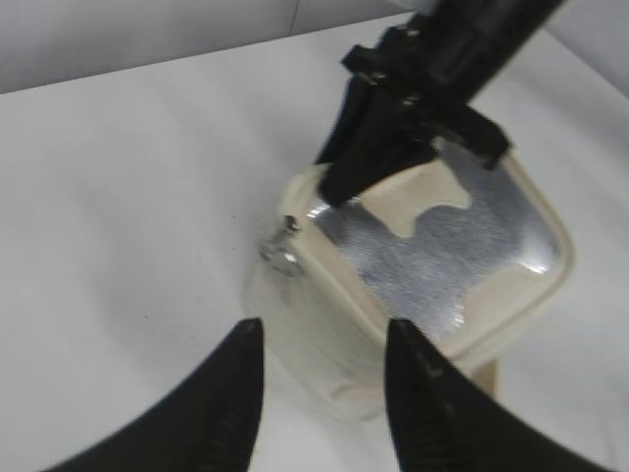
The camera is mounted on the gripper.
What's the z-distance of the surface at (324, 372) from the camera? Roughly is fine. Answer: roughly 33cm
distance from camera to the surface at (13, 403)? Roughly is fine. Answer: roughly 32cm
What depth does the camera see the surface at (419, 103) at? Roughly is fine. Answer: roughly 25cm
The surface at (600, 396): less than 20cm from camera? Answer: no
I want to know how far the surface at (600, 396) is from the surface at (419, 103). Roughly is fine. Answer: roughly 35cm
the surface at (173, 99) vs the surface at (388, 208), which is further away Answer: the surface at (173, 99)
